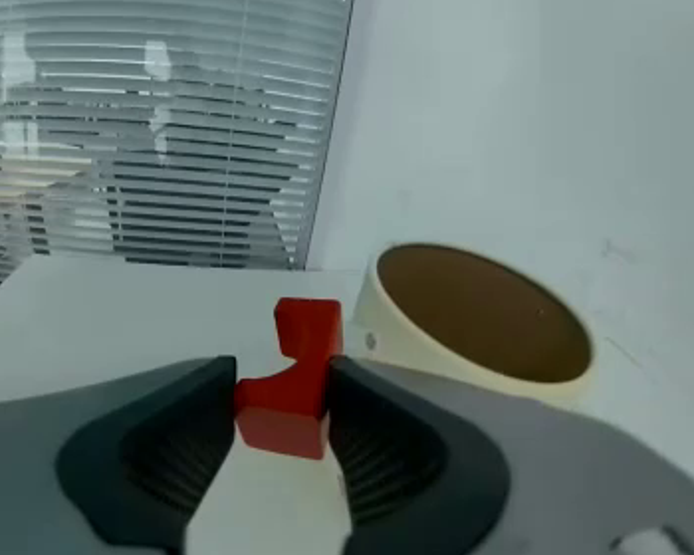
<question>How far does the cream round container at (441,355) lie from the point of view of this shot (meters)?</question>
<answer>0.164 m</answer>
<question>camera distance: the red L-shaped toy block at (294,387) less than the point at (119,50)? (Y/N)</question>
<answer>Y</answer>
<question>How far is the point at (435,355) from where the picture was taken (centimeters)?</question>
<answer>16.7 cm</answer>
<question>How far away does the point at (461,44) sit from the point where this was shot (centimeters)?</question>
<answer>41.2 cm</answer>
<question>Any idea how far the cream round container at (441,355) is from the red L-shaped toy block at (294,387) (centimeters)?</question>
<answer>8.8 cm</answer>
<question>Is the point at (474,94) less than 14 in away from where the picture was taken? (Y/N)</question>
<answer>N</answer>
